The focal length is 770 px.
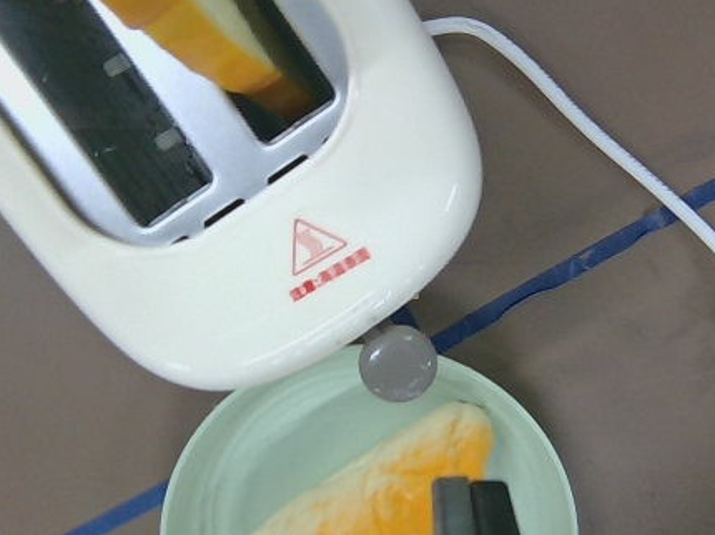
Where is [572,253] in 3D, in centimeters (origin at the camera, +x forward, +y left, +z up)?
(36.8, -10.4, 0.7)

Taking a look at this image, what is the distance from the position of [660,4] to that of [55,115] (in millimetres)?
271

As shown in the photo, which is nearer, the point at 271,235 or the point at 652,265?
the point at 271,235

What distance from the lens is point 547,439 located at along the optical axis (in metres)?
0.35

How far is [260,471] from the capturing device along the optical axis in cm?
38.8

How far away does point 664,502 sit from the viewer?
0.38 meters

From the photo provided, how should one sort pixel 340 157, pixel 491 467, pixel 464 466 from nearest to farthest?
pixel 340 157 < pixel 464 466 < pixel 491 467

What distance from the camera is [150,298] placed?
0.731 ft

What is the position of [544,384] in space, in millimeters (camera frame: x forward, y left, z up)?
(379, -93, -58)

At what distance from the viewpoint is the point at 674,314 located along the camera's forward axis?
0.37 m

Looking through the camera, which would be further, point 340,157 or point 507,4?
point 507,4

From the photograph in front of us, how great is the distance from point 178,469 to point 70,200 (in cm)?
18.1

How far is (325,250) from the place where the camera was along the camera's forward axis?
0.709ft

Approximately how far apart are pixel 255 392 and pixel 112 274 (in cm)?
15.9

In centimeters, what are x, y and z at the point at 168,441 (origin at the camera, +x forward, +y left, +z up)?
(39.4, 9.3, -8.6)

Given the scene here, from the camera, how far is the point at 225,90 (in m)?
0.22

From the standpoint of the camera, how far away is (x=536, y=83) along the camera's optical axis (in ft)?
1.16

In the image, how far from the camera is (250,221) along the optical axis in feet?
0.71

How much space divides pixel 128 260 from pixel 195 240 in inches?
0.77

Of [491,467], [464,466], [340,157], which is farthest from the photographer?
[491,467]

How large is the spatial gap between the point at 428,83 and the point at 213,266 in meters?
0.08

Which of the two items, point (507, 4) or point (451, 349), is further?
point (451, 349)

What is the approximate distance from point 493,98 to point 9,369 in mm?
269
